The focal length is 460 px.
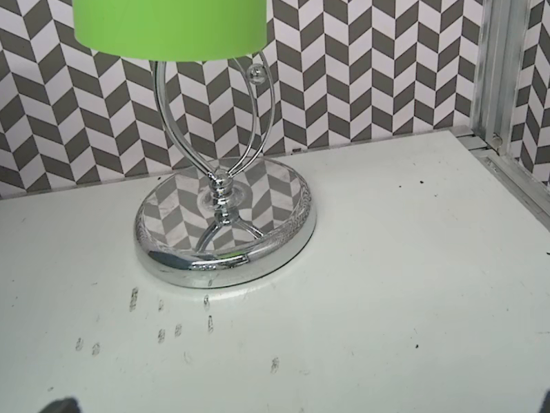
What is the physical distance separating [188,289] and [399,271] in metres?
0.149

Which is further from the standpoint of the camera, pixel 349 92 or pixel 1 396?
pixel 349 92

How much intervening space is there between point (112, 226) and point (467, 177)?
0.317 meters

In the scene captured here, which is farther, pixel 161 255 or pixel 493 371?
pixel 161 255

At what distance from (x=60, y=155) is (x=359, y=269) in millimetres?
321

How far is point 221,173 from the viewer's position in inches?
14.99

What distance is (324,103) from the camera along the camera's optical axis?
0.480 m

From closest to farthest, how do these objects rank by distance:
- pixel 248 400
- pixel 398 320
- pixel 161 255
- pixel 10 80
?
1. pixel 248 400
2. pixel 398 320
3. pixel 161 255
4. pixel 10 80

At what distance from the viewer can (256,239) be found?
0.345 meters

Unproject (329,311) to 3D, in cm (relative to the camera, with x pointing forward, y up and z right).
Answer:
(31.1, -6.1, 3.5)

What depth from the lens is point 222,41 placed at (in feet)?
0.596

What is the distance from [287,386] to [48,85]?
34.0 centimetres

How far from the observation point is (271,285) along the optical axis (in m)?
0.332

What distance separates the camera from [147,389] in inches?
10.90

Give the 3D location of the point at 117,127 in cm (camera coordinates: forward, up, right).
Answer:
(46.5, 7.6, -16.0)

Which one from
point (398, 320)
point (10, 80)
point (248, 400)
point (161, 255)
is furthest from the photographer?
point (10, 80)

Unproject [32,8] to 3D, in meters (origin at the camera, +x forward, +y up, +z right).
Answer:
(0.391, 0.164, -0.216)

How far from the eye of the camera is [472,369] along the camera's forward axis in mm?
273

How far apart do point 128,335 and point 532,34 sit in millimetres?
442

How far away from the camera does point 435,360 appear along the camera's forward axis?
0.915 feet

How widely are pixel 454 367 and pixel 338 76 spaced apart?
28.7 cm

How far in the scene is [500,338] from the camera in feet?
0.952

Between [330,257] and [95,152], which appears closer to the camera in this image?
[330,257]
